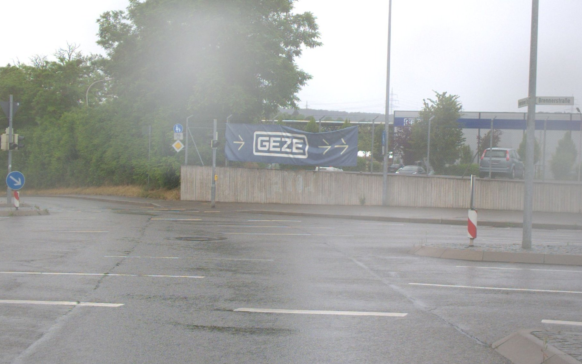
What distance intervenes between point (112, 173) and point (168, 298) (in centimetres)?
5770

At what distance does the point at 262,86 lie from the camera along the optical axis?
50.6 meters

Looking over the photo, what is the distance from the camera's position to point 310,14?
50885mm

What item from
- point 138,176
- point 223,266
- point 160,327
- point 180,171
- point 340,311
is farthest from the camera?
point 138,176

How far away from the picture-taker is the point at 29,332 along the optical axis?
10071 millimetres

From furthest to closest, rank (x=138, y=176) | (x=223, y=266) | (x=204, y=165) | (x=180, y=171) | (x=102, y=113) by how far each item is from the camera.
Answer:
(x=102, y=113) → (x=138, y=176) → (x=180, y=171) → (x=204, y=165) → (x=223, y=266)

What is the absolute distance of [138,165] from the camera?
62.5 metres

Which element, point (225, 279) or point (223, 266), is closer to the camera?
point (225, 279)

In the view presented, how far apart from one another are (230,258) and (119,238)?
5198 millimetres

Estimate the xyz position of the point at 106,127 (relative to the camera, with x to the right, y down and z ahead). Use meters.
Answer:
(-12.18, -3.55, 72.71)

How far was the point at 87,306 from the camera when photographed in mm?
11848

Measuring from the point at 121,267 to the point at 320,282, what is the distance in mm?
3669

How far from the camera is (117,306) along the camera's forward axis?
11930 millimetres

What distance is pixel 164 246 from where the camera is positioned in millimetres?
21169

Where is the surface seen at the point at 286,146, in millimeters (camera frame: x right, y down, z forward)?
(-186, -1381, 43290)

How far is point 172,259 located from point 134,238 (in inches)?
194

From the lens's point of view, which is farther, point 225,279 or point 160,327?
point 225,279

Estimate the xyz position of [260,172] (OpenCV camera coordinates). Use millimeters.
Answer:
(-1217, -364, 44040)

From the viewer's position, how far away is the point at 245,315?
11189mm

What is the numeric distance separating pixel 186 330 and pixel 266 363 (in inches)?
78.6

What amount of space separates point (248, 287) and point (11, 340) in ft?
15.6

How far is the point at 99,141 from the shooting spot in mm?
73636

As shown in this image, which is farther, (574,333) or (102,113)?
(102,113)
